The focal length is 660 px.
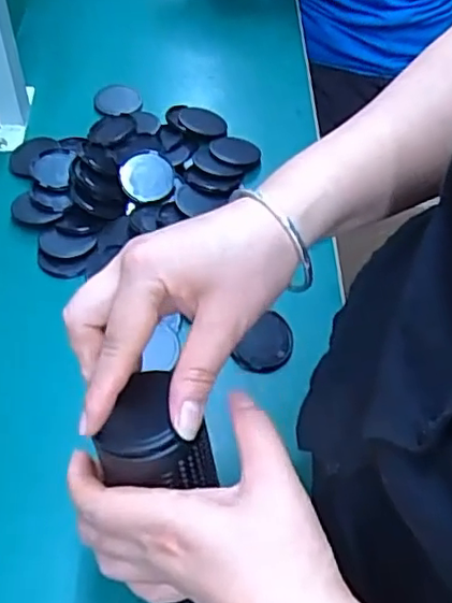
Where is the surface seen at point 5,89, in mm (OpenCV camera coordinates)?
(-217, -207, 622)

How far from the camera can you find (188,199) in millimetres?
597

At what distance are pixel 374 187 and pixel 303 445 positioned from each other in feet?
0.52

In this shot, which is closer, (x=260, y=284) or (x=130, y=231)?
(x=260, y=284)

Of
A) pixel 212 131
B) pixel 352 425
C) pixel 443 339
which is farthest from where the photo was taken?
pixel 212 131

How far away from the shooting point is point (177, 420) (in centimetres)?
30.7

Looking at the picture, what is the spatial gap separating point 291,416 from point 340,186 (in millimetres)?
232

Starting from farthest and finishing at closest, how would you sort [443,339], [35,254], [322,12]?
[322,12] → [35,254] → [443,339]

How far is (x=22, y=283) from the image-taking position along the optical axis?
56.0 centimetres

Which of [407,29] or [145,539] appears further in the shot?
[407,29]

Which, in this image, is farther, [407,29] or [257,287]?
[407,29]

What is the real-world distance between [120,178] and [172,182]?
1.88 inches

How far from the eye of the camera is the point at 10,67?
60.7cm

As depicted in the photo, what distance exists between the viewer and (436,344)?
0.26 metres

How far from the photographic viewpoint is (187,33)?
860 millimetres

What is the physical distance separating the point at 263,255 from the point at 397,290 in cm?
6.7

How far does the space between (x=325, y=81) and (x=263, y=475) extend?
775 mm

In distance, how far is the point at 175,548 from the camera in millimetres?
295

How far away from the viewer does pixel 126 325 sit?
0.30 metres

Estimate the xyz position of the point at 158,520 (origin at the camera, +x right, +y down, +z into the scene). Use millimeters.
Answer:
(-29, 92, 298)

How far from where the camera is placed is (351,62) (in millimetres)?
946

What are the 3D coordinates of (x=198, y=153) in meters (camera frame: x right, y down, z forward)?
(-0.027, -0.145, 0.626)

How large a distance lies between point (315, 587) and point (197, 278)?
0.13 metres
